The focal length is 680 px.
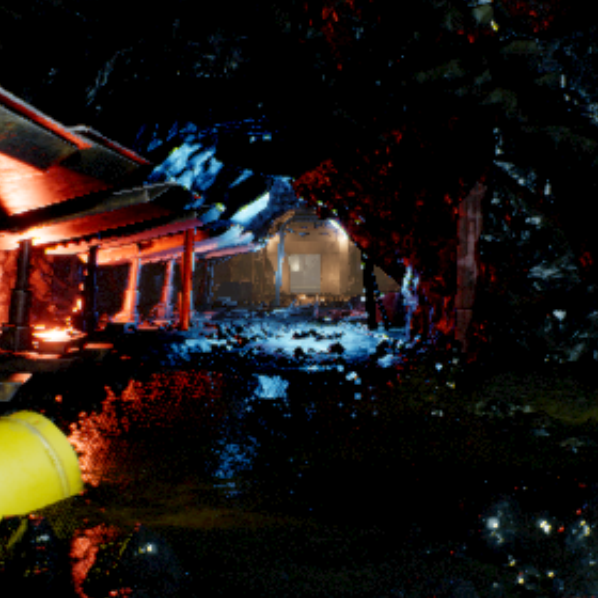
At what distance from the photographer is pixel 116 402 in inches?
298

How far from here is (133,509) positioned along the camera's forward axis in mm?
4134

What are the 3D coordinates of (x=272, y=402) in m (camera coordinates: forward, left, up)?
(7.45, 0.29, -1.18)

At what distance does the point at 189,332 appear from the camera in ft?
43.4

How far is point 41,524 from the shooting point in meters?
3.45

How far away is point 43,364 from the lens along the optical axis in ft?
27.6

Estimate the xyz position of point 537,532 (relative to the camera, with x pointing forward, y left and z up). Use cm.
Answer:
(356, -130, -129)

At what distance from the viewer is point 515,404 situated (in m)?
6.68

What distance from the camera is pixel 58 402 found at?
24.9 ft

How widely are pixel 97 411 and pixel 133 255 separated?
6867mm

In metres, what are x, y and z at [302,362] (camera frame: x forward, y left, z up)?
(10.05, -0.06, -0.99)

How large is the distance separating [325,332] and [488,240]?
6.23 m

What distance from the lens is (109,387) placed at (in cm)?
853

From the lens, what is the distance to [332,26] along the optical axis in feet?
24.9
